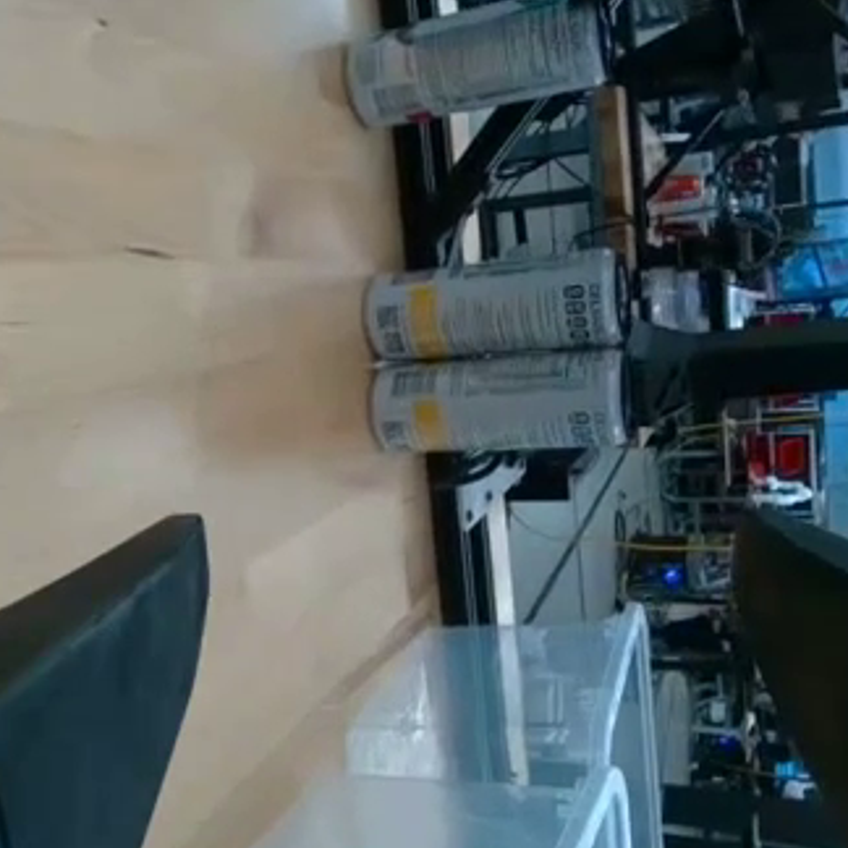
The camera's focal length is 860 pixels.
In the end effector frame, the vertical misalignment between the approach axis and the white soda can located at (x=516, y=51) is 3.0 inches up.
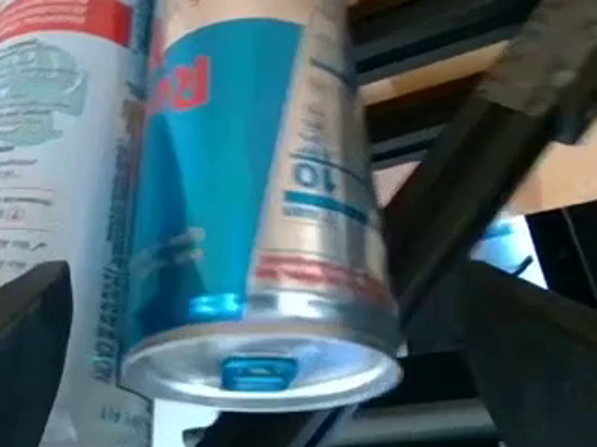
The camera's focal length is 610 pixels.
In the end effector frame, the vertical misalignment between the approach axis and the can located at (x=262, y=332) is 0.1 inches down.
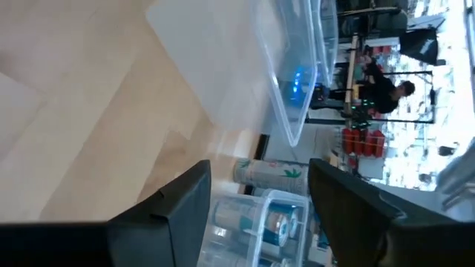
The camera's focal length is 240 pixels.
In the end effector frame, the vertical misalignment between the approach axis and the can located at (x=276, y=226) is 8.3 inches down.
